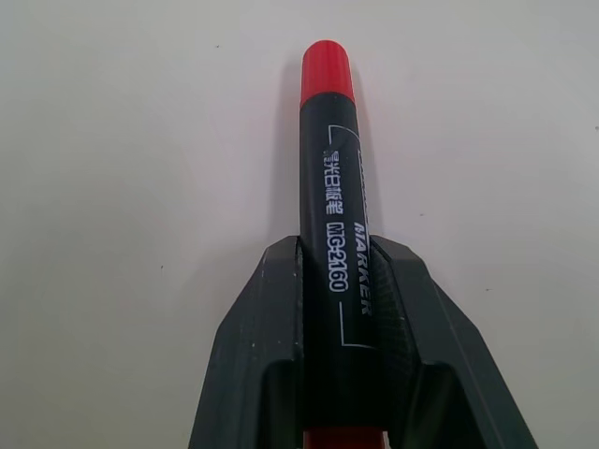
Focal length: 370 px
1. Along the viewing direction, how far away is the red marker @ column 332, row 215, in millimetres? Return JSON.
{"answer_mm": 88}
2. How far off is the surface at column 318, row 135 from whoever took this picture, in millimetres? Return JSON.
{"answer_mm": 101}
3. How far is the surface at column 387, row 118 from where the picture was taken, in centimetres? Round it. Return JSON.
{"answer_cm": 12}
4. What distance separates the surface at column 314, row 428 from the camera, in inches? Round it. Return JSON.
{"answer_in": 3}
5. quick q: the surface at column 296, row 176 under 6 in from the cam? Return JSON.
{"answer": true}
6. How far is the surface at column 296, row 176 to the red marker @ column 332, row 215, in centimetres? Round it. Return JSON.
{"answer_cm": 3}
